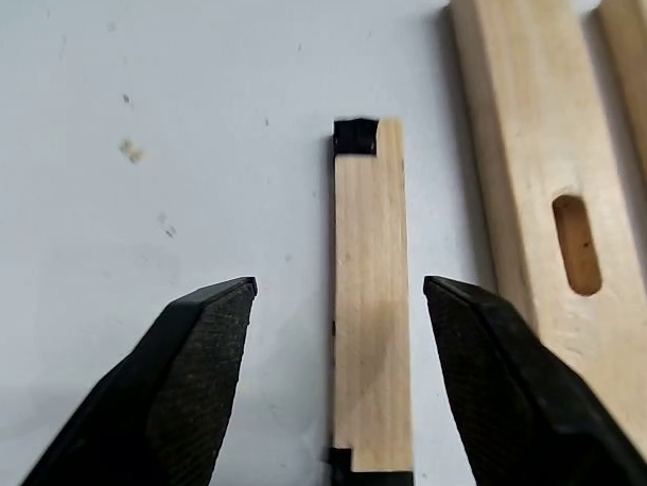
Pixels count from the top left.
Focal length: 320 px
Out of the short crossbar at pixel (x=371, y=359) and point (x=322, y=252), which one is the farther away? point (x=322, y=252)
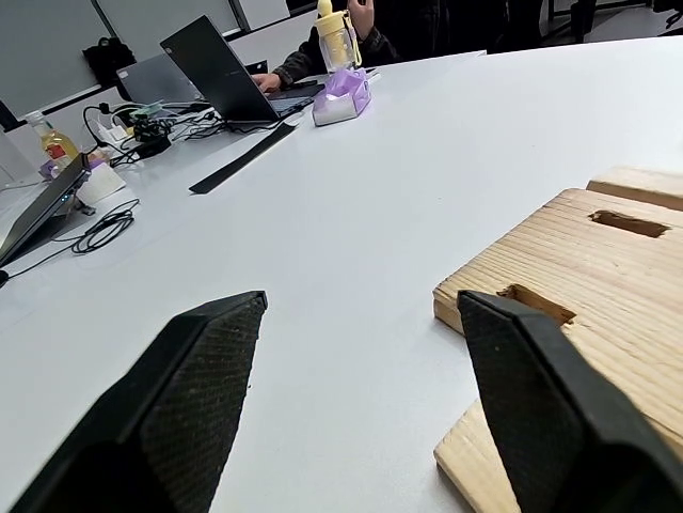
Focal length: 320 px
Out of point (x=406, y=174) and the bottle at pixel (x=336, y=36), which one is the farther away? the bottle at pixel (x=336, y=36)
